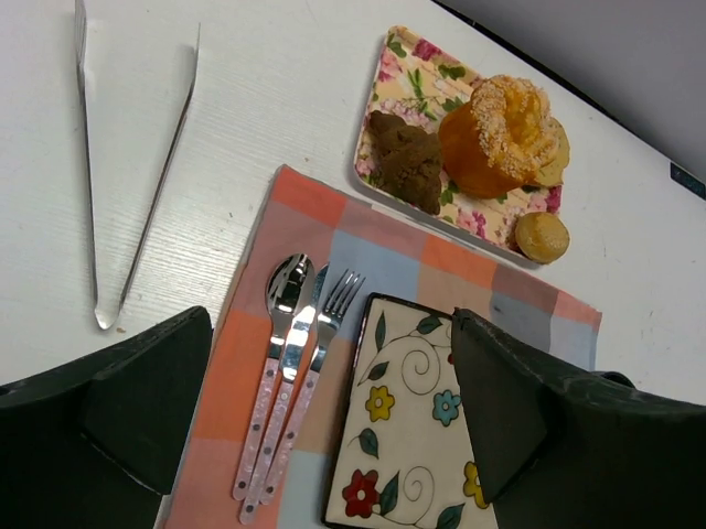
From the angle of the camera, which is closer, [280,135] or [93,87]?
[93,87]

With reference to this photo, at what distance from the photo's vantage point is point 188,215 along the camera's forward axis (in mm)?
377

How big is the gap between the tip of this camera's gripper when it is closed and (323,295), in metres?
0.264

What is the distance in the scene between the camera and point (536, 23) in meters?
0.580

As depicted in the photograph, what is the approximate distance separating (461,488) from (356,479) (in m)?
0.121

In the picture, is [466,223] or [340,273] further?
[466,223]

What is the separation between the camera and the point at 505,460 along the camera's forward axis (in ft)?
0.318

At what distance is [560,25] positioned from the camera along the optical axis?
57.6 centimetres

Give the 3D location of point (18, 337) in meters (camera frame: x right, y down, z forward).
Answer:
(-0.237, 0.050, 0.311)

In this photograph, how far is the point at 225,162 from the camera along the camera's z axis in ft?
1.312

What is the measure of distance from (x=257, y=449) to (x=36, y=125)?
0.316 metres

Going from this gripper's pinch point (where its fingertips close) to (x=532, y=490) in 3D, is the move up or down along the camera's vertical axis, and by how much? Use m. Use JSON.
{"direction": "down", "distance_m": 0.026}

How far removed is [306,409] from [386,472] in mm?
100

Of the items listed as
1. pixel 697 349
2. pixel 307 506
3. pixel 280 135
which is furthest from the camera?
pixel 697 349

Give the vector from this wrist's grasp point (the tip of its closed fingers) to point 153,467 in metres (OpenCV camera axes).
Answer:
(-0.042, 0.033, -0.043)

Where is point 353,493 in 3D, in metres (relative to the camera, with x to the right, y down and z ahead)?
(0.008, 0.200, 0.382)

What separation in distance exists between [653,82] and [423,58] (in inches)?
14.66

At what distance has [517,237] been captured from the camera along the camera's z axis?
523 millimetres

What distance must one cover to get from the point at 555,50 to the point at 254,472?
66.4 centimetres

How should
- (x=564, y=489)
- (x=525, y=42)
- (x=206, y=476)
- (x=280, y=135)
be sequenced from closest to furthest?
(x=564, y=489), (x=206, y=476), (x=280, y=135), (x=525, y=42)

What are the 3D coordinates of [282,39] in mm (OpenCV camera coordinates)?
(-64, -240, 449)

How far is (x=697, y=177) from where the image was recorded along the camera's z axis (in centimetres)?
77.5

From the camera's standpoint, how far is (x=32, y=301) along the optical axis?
0.318 meters

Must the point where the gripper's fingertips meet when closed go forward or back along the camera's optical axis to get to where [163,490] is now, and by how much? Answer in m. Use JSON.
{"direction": "back", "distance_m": 0.037}

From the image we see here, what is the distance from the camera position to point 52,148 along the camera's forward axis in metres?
0.340

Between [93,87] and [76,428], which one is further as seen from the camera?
[93,87]

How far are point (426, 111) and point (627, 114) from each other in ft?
1.329
